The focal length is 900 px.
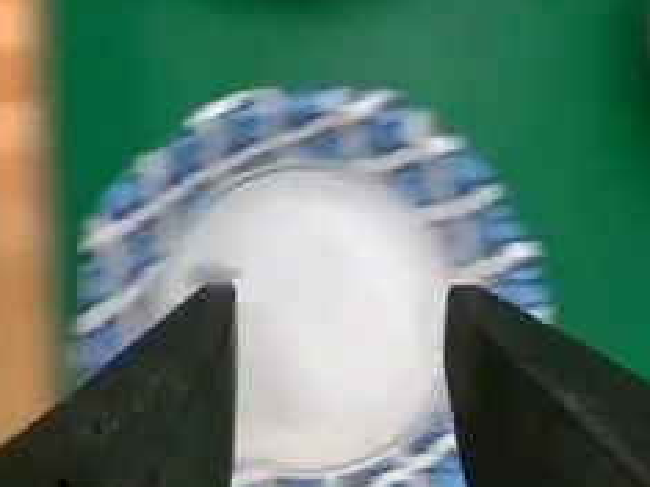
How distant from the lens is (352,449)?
1.267ft

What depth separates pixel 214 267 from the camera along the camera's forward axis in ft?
1.278

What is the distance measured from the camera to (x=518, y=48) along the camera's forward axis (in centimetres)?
40.9

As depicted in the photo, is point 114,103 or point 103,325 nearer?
point 103,325

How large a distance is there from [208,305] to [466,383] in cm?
2.9

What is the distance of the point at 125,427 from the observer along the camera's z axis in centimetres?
7.0

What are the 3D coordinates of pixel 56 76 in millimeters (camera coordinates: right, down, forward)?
(-120, -74, 387)

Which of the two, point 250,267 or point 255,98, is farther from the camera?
point 250,267

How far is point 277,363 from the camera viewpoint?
38.9 centimetres

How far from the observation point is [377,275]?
0.395 meters

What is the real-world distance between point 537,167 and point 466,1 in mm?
82

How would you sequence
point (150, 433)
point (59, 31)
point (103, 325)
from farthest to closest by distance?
point (59, 31) → point (103, 325) → point (150, 433)

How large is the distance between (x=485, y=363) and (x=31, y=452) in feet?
0.153

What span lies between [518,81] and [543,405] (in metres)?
0.347

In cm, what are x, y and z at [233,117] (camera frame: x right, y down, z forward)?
(-3.7, -5.0, 35.2)

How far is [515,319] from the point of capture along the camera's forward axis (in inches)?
3.87

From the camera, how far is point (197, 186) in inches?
14.70

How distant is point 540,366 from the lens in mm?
84

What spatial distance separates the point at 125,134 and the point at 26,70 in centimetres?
16.7

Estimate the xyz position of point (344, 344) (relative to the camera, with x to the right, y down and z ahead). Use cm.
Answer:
(0.7, 4.3, 39.2)

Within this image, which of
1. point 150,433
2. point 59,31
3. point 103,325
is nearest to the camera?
point 150,433

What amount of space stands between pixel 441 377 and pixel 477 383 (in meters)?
0.299
